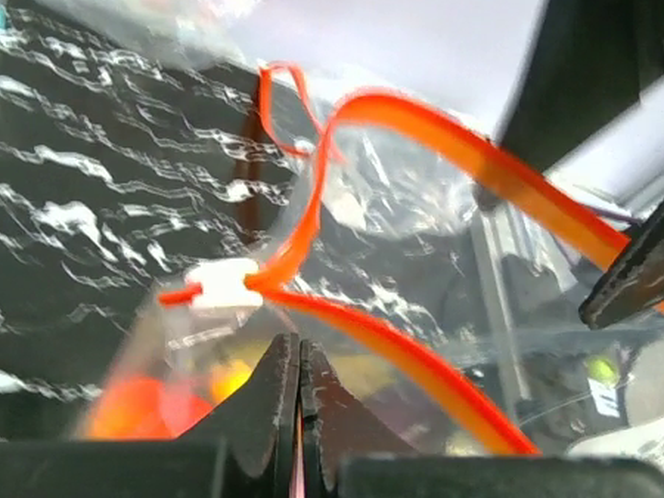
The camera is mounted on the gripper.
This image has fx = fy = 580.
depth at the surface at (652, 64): 19.7 cm
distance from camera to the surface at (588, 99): 19.2 cm
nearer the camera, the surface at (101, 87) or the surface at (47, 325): The surface at (47, 325)
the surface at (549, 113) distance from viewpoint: 18.8 cm
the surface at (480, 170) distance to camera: 19.3 cm
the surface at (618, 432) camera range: 51.7 cm
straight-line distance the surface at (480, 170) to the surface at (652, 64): 6.8 cm
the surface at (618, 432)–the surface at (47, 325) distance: 48.1 cm
